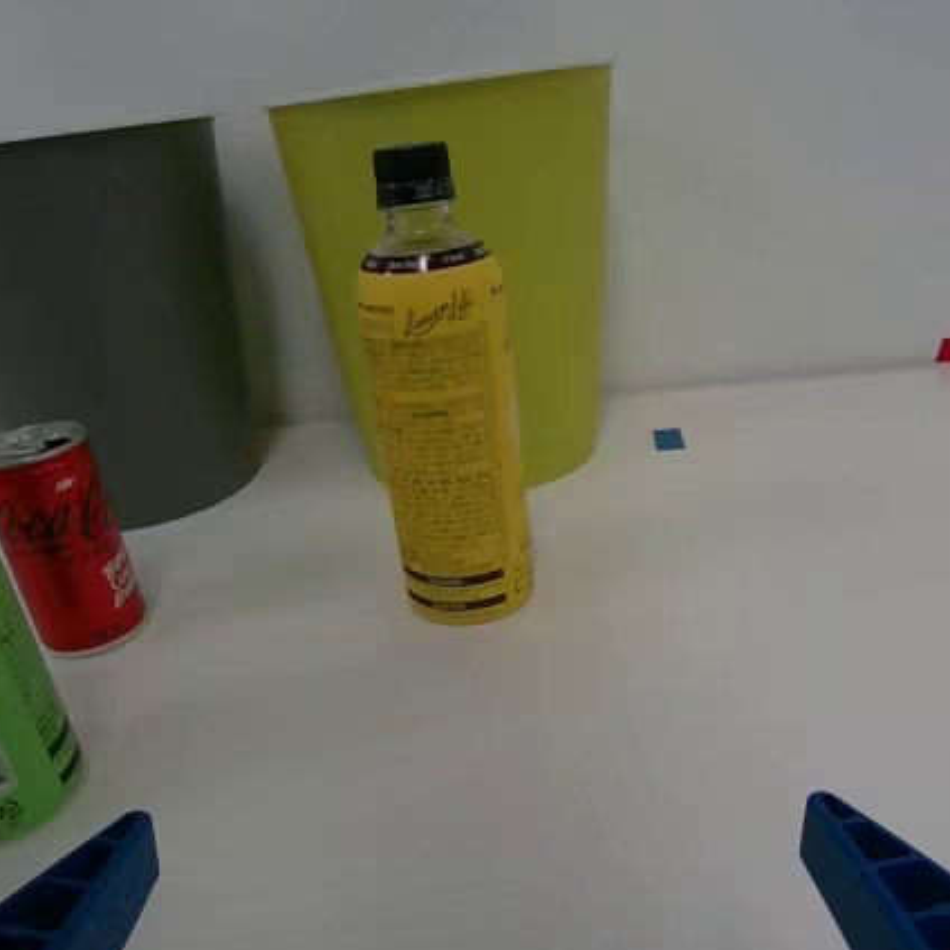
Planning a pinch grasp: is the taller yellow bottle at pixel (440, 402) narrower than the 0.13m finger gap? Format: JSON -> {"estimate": true}
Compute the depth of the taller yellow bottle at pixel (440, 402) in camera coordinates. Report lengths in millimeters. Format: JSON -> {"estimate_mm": 360}
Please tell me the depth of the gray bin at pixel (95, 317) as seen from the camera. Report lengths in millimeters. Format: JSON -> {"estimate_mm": 487}
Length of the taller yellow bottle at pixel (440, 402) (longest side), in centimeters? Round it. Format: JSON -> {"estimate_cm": 19}
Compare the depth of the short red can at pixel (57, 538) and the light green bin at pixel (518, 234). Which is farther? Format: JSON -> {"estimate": "light green bin"}
